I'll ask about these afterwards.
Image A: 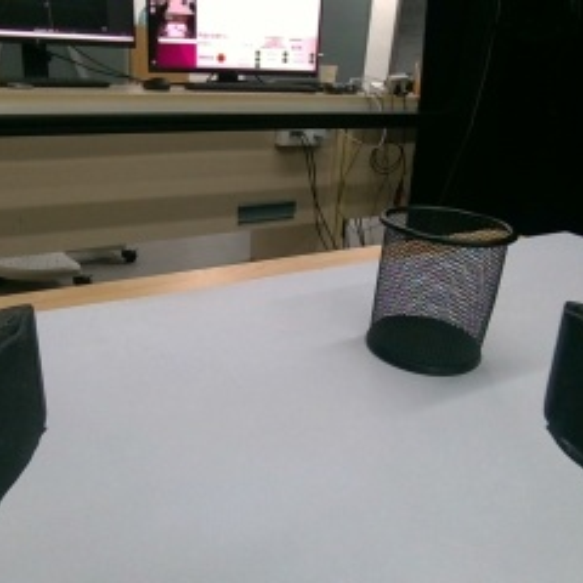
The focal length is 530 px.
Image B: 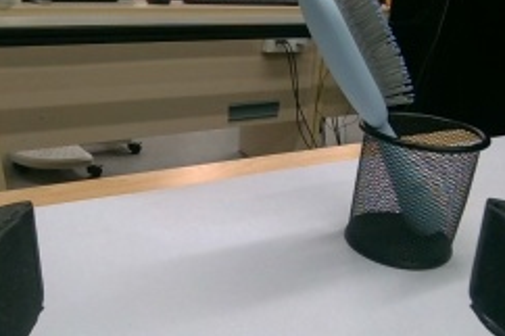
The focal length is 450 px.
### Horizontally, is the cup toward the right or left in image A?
right

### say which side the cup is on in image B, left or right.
right

